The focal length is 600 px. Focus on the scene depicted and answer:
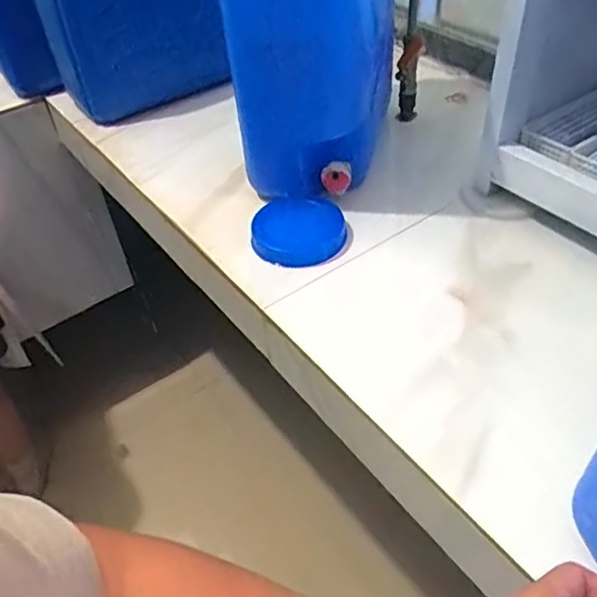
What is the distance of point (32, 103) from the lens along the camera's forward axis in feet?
3.67

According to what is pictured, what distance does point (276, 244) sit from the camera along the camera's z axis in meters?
0.75

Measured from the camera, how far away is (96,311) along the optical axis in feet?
4.80

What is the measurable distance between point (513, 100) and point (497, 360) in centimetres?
32.8

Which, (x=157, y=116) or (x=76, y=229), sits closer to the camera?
(x=157, y=116)

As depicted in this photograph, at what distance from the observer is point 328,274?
725 mm

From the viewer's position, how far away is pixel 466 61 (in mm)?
1135

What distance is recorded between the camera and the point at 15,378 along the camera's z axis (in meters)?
1.44

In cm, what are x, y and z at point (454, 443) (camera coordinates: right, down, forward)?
(14.6, 13.5, 55.7)

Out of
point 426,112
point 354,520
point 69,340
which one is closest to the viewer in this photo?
point 426,112

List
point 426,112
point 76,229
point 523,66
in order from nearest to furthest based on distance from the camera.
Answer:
1. point 523,66
2. point 426,112
3. point 76,229

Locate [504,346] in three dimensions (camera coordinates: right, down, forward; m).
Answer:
(0.212, 0.050, 0.614)

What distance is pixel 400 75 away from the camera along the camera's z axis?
930 mm

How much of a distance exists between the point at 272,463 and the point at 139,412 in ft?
1.31

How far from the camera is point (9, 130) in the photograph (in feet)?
3.69

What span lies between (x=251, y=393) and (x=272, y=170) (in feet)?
3.31

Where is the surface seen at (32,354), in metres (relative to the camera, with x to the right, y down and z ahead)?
(-0.643, 0.137, 1.446)

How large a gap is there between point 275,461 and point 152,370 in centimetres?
43.1

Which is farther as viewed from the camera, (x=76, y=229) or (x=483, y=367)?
(x=76, y=229)

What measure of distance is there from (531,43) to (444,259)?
0.859 ft

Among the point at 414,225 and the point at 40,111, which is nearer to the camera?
the point at 414,225

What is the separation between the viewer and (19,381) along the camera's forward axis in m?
1.45

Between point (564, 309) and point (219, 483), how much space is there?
1.27m
